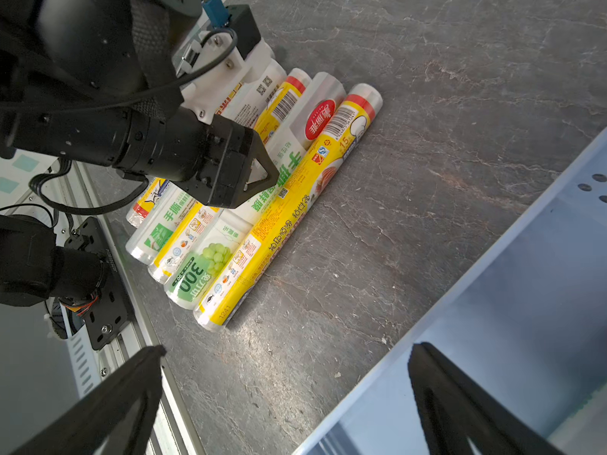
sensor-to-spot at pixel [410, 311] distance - 25 cm
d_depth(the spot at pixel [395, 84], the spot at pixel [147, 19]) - 22 cm
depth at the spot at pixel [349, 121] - 28 cm
